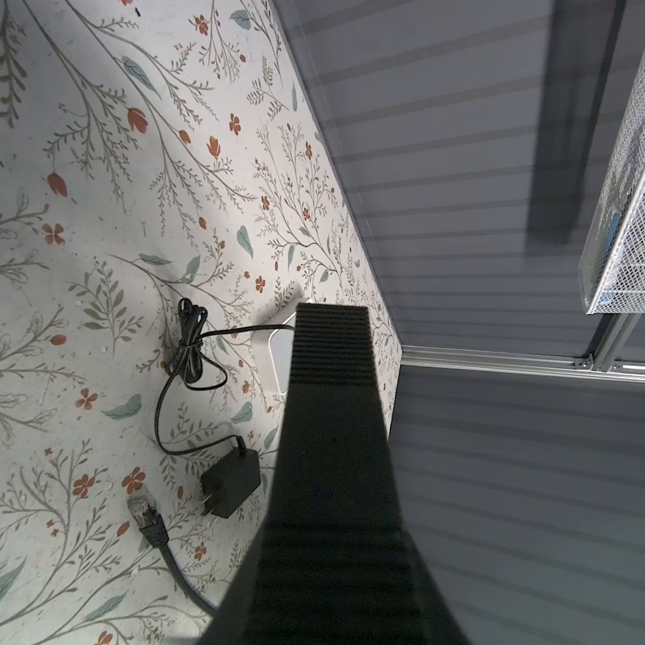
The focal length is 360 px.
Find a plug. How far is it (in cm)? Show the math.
Position in the image: (230, 480)
Edges: (212, 466), (245, 499)
Apparent size = √((245 - 212)² + (499 - 466)²) = 47 px
Real size ≈ 4.2 cm
Distance from the camera = focal length × real size / apparent size = 360 × 4.2 / 47 = 32.2 cm
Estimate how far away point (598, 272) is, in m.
0.473
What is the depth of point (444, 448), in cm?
88.6
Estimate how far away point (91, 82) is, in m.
0.219
